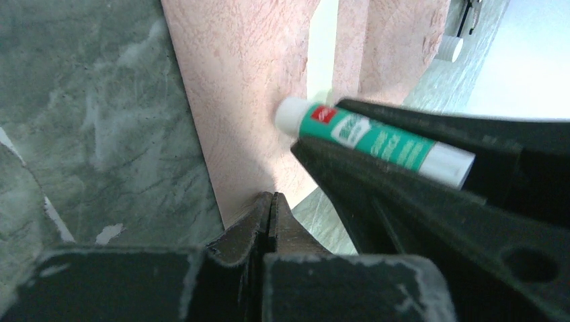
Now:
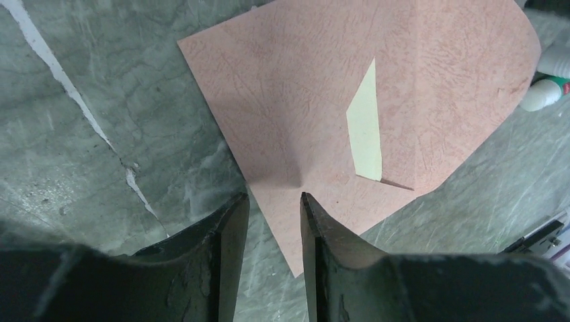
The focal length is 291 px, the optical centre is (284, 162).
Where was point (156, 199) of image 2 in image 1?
[21, 118]
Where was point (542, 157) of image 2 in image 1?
hidden
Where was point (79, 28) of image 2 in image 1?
out of view
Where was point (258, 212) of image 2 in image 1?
[203, 162]
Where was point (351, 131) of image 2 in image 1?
[313, 52]
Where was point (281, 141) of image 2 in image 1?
[240, 45]
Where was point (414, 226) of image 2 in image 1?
hidden
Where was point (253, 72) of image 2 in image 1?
out of view
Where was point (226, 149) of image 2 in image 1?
[163, 37]
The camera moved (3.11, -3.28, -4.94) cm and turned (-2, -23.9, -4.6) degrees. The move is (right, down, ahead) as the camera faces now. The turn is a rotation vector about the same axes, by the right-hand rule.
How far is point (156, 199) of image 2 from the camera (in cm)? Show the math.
In image 1: (21, 118)
Lens distortion: small
Without the rotation = (21, 118) rotated by (2, 23.9, 4.6) degrees = (191, 106)
Parallax in y = 106 − 199 = -93 px
Pixels from centre = 106 − 162 = -56 px
Depth = (focal length × move down − pixels from centre × move ahead) / parallax = (291 × (-3.28) − (-56) × (-4.94)) / (-93) = (-954.48 − 276.64) / (-93) = -1231.12 / (-93) = 13.2 cm
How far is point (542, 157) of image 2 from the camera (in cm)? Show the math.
In image 1: hidden, so can't triangulate
Depth by eye ≈ 29.8 cm
